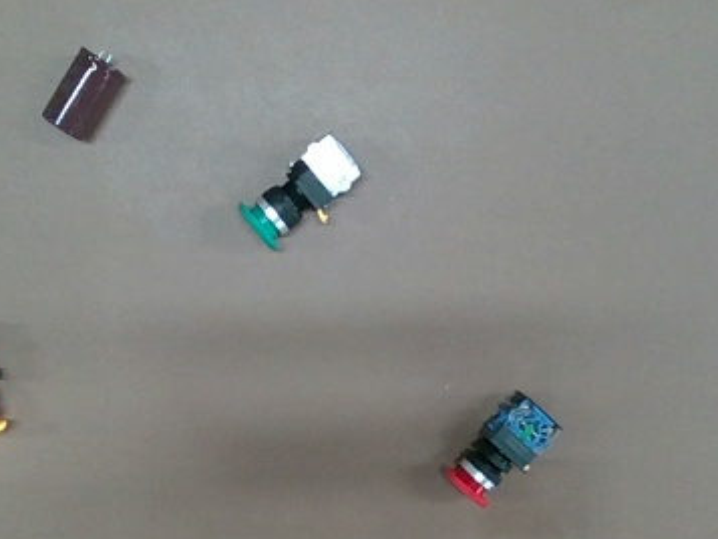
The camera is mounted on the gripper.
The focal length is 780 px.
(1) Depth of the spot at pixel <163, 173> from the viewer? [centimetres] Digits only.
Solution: 51.7
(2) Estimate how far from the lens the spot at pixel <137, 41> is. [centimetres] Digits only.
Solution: 50.9
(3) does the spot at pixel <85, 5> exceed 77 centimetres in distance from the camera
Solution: No.
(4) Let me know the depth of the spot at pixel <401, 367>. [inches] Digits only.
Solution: 21.2
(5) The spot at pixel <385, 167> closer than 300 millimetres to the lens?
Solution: No.
